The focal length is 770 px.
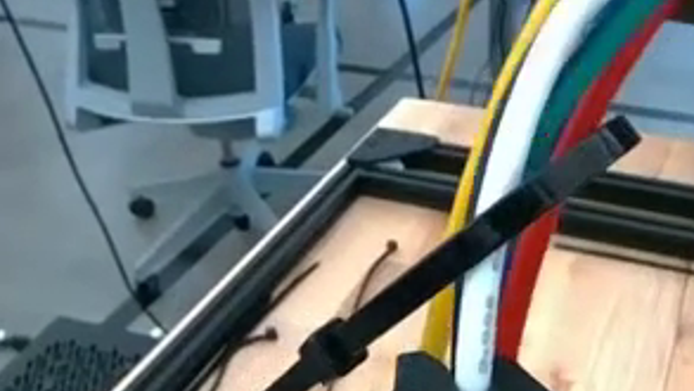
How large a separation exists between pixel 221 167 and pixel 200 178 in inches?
2.73

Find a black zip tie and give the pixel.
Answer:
(422, 297)

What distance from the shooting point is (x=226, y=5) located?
158.2cm

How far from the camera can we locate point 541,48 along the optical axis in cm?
9.9

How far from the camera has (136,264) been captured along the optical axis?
6.660 feet

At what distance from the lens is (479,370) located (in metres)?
0.09

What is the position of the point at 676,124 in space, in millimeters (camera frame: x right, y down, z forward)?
(987, -213, 2254)

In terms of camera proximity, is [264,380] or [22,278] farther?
[22,278]

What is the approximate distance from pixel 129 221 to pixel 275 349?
179.3 centimetres

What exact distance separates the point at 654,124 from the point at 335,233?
1.91m

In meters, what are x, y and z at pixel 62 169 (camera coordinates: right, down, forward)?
(-0.901, -0.077, 2.537)

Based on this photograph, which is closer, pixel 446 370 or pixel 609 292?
pixel 446 370

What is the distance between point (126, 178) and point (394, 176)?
1946 mm

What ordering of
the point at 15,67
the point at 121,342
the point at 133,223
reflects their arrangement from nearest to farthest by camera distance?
the point at 121,342 < the point at 133,223 < the point at 15,67

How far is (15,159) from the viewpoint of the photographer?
2623 millimetres

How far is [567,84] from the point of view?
0.10m

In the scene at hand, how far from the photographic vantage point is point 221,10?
1.59 meters

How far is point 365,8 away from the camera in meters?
3.28
